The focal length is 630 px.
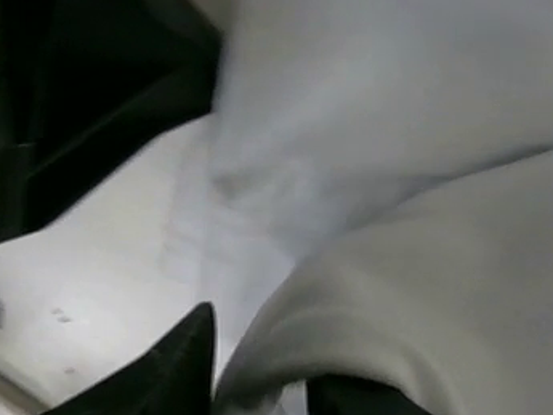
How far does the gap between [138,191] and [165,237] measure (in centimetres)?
2.0

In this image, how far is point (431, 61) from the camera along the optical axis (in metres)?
0.148

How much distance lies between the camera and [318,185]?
0.562 ft

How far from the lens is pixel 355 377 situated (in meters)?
0.097

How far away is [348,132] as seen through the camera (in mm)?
161

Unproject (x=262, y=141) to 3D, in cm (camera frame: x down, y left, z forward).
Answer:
(-1.8, 0.4, 17.1)

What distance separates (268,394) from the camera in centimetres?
12.0

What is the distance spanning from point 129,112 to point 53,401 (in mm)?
248

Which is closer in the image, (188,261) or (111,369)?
(188,261)

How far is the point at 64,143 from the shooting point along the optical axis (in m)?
0.122

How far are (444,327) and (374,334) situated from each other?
0.033 meters

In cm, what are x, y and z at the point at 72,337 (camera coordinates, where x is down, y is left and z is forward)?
(6.1, 9.6, 29.3)

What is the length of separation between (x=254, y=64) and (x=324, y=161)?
0.031 m

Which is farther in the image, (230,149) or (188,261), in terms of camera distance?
(188,261)

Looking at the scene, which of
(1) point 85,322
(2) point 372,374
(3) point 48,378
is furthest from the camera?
(3) point 48,378

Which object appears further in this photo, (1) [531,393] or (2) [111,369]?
(2) [111,369]

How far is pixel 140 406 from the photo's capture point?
86 millimetres

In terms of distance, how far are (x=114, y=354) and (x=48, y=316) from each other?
0.037 m

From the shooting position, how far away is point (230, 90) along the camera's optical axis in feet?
0.558

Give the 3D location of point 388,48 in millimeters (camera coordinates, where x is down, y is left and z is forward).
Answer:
(-37, -26, 150)

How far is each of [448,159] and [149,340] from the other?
0.164 m

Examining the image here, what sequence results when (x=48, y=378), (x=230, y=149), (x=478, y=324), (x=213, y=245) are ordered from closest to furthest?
(x=478, y=324)
(x=230, y=149)
(x=213, y=245)
(x=48, y=378)

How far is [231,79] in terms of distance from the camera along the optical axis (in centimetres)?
16.8
